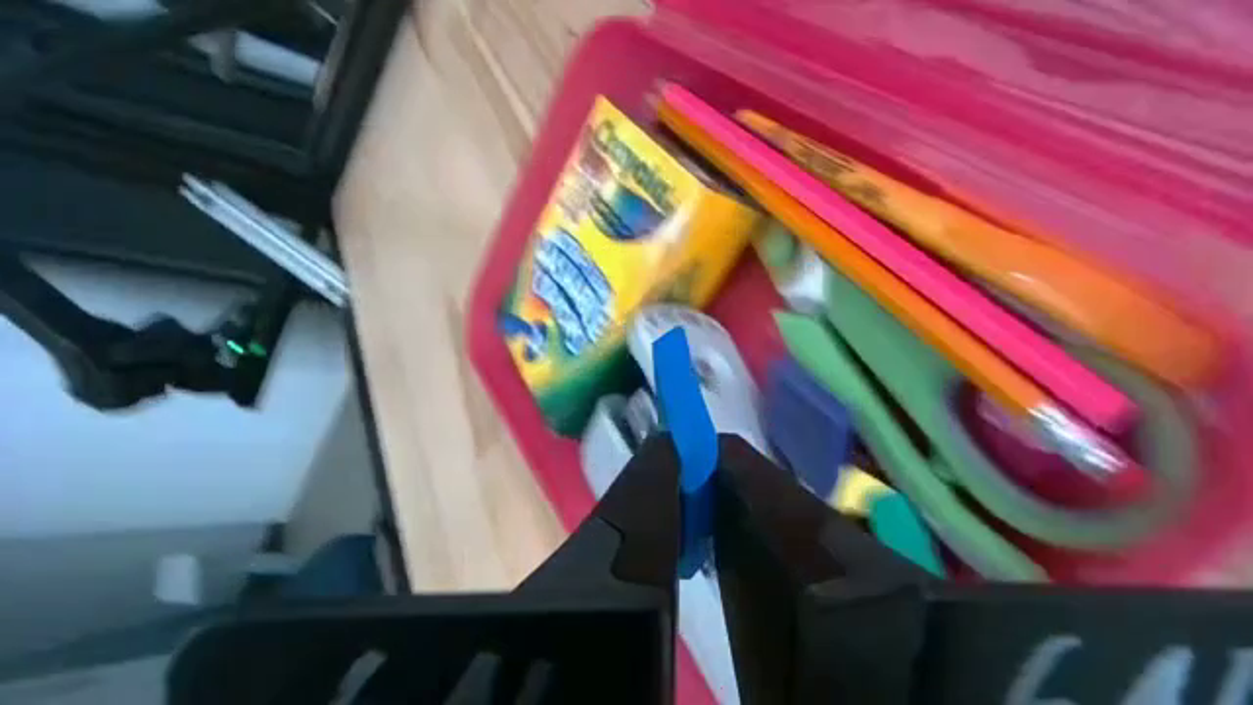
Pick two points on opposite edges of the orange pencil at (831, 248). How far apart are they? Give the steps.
Physical size ≈ 16.7 cm
Endpoints: (658, 112), (1138, 489)
Size in the image = √((1138 − 658)² + (489 − 112)²) = 610 px
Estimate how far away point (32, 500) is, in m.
2.57
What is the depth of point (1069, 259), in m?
0.12
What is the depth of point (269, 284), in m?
0.64
